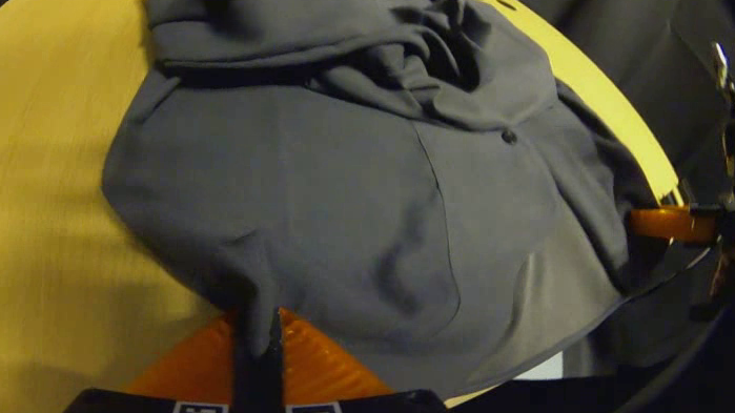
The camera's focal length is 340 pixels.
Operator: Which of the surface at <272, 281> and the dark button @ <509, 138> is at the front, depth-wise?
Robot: The surface at <272, 281>
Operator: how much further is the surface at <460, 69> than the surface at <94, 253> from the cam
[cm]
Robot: Approx. 13 centimetres
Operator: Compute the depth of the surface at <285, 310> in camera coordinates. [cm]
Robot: Approx. 14 centimetres
